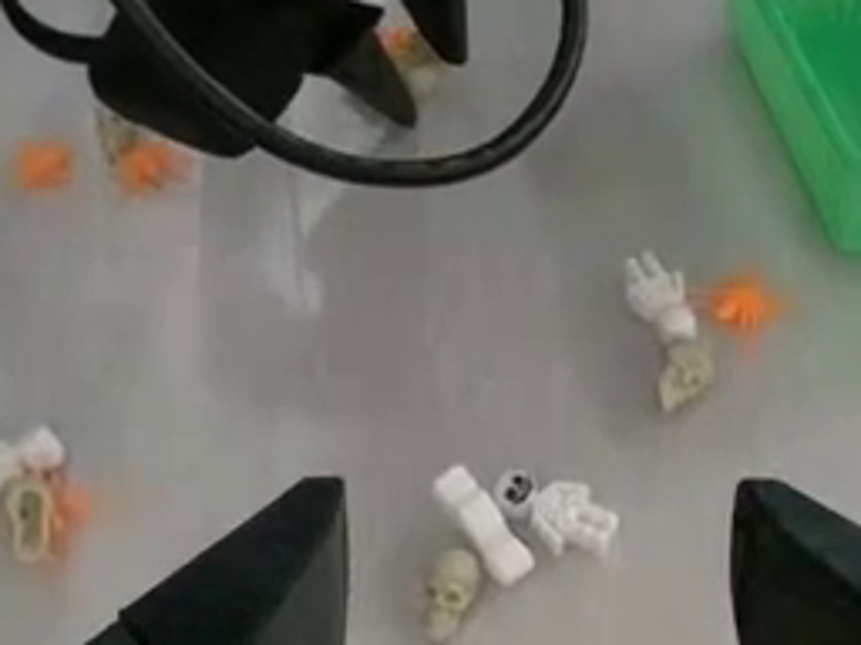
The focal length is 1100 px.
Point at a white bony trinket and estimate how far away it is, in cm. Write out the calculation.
Pixel: (509, 562)
Endpoints: (445, 474), (519, 579)
Size in pixels = sqrt((519 - 445)^2 + (579 - 474)^2) = 128 px
True size ≈ 3.5 cm
Distance = focal length * true size / size in pixels = 1100 * 3.5 / 128 = 30.1 cm
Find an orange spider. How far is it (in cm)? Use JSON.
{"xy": [741, 300], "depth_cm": 34.5}
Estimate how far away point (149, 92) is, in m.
0.307
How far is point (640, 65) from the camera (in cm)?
42.1
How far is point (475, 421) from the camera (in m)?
0.333
